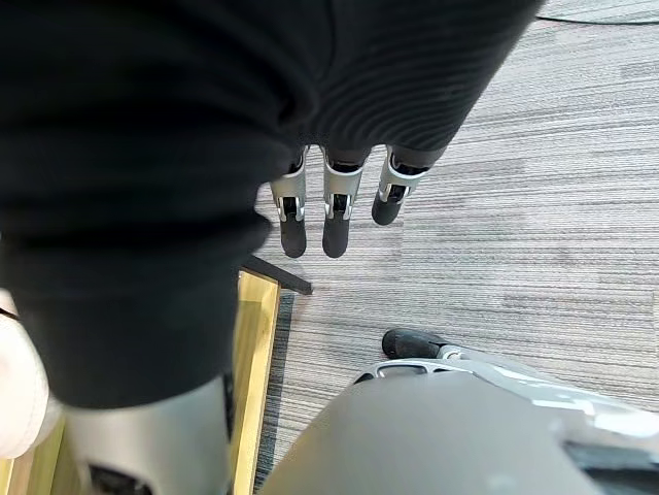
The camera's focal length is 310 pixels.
<question>From the camera's viewpoint, is point 435,51 closer in than point 376,268? Answer yes or no.</question>
<answer>yes</answer>
<question>is point 344,440 closer than 20 centimeters to the camera
Answer yes or no.</question>
<answer>yes</answer>
<question>From where the camera is, is point 290,474 the more distant one compared to point 20,126? Answer yes or no.</question>
<answer>yes</answer>
<question>i need the depth for point 366,251</question>
<answer>60.4 centimeters</answer>
<question>How much distance separates the camera from point 546,366?</question>
<answer>46.1 centimeters</answer>
